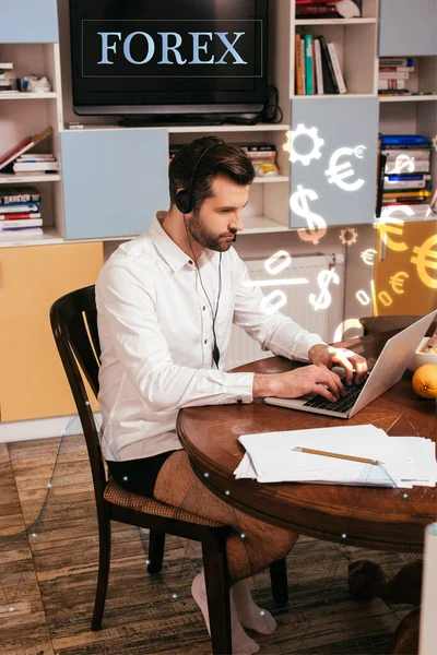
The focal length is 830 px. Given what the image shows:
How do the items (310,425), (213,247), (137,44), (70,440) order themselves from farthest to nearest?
(137,44), (70,440), (213,247), (310,425)

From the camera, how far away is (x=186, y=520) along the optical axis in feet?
5.49

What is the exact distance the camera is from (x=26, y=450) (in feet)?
10.2

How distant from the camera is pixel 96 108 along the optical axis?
10.2ft

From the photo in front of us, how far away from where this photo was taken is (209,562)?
1.58 m

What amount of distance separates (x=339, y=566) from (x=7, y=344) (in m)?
2.21

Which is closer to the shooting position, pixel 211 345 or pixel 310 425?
pixel 310 425

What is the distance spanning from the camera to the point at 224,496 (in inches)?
52.9

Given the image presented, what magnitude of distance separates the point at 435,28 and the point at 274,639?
9.74 ft

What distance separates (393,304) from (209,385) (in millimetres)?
2122

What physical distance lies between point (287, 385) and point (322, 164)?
1.87 meters

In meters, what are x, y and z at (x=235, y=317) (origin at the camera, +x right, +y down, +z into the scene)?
(0.04, -0.03, 2.07)

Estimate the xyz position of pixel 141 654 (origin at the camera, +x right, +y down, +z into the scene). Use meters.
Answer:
(-0.17, 0.74, 1.88)

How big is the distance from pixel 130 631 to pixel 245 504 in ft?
2.74

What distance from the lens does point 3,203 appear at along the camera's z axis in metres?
3.05

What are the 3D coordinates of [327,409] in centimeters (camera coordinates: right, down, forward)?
(20, 15, 156)

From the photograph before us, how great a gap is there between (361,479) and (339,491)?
0.04 metres

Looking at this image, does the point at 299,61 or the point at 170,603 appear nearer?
the point at 170,603

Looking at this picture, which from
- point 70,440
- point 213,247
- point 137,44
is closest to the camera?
point 213,247

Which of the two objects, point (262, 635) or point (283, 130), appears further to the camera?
point (283, 130)

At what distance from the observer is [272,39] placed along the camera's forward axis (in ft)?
11.1

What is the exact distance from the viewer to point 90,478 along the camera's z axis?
2.05 m

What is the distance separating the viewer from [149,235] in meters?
1.84
